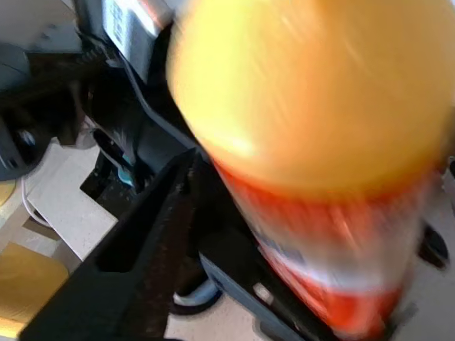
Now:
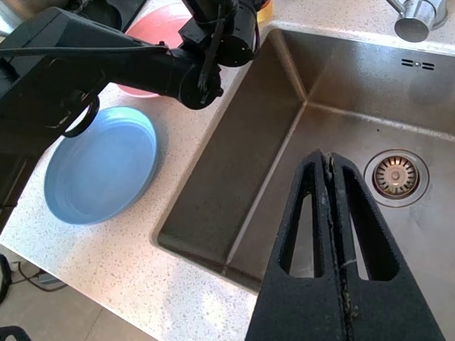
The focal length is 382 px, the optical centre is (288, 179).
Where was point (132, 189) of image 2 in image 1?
hidden
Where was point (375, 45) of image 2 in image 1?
out of view
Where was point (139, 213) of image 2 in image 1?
hidden
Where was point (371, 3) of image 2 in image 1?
out of view
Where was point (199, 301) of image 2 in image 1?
out of view
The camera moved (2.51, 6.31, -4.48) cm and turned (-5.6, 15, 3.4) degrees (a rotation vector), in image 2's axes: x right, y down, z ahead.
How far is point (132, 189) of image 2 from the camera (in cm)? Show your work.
Match in image 1: hidden, so can't triangulate
Estimated depth ≈ 56.3 cm
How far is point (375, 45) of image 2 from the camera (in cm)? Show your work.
Match in image 1: out of view, so can't triangulate
Estimated depth ≈ 56.4 cm
